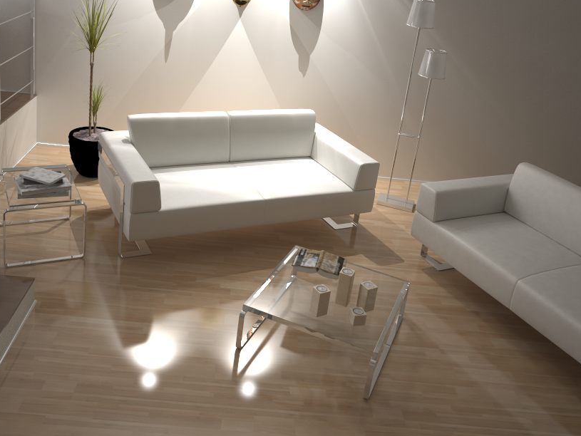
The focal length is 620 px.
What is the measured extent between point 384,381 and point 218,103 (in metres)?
2.93

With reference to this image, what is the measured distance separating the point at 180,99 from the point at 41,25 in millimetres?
1303

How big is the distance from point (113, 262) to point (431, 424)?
2.02m

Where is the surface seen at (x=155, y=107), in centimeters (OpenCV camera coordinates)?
(-118, -96, 530)

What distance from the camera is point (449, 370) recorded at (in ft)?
11.2

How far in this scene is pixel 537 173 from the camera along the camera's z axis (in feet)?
13.7

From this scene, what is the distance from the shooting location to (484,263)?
3763mm

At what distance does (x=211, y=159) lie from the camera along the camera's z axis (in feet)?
14.6

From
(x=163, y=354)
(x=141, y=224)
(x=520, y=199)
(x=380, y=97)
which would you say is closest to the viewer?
(x=163, y=354)

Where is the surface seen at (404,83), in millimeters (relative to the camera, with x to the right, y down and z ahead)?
(987, -1156, 5326)

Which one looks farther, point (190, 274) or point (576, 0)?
point (576, 0)

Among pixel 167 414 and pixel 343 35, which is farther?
pixel 343 35

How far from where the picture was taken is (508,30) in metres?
5.17

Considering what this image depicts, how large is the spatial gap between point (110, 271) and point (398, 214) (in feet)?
7.72

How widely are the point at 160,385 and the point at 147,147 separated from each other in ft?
5.69

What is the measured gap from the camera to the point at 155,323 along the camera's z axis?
11.2 feet

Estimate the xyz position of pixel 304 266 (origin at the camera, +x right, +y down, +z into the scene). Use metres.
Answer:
(0.08, 0.26, 3.56)

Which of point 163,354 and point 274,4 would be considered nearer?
point 163,354

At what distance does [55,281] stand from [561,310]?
8.98 feet

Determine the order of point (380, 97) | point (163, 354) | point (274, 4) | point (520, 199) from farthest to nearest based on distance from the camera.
point (380, 97), point (274, 4), point (520, 199), point (163, 354)

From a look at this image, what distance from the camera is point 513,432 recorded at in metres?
3.09

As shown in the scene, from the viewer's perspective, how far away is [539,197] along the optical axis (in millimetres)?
4127

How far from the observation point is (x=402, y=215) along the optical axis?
5.05 metres
